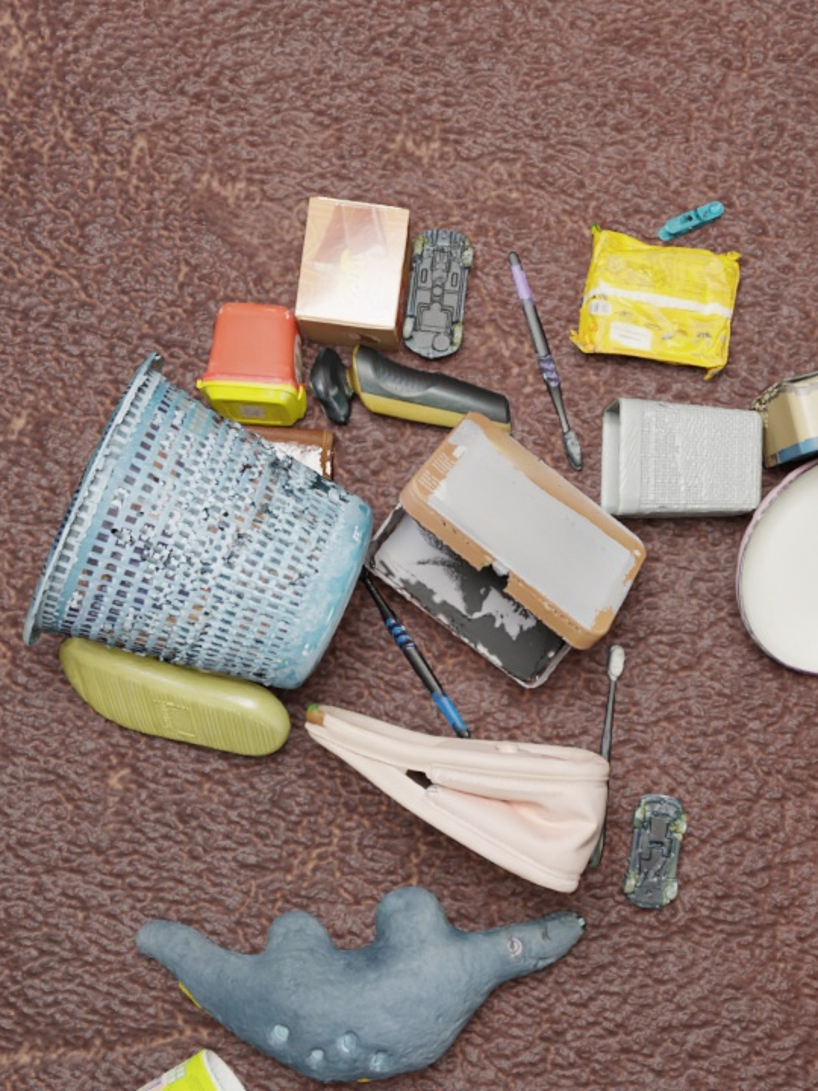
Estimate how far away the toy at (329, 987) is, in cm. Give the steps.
Opposite edges: (175, 979), (585, 922)
Actual size across the view ≈ 32.2 cm
Size in pixels = sqrt((585 - 175)^2 + (979 - 922)^2) = 414 px
Focal length ≈ 1390 px
Depth = focal length * actual size / size in pixels = 1390 * 32.2 / 414 = 108.1 cm
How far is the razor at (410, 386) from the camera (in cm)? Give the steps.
Opposite edges: (312, 393), (507, 399)
Actual size across the view ≈ 15.7 cm
Size in pixels = sqrt((507 - 312)^2 + (399 - 393)^2) = 195 px
Depth = focal length * actual size / size in pixels = 1390 * 15.7 / 195 = 111.9 cm
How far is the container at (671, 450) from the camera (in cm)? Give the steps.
Opposite edges: (601, 457), (761, 457)
Actual size across the view ≈ 12.6 cm
Size in pixels = 761 - 601 = 160 px
Depth = focal length * actual size / size in pixels = 1390 * 12.6 / 160 = 109.5 cm
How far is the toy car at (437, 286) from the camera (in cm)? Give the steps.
Opposite edges: (446, 230), (428, 359)
Actual size across the view ≈ 10.5 cm
Size in pixels = sqrt((446 - 428)^2 + (359 - 230)^2) = 130 px
Depth = focal length * actual size / size in pixels = 1390 * 10.5 / 130 = 112.3 cm
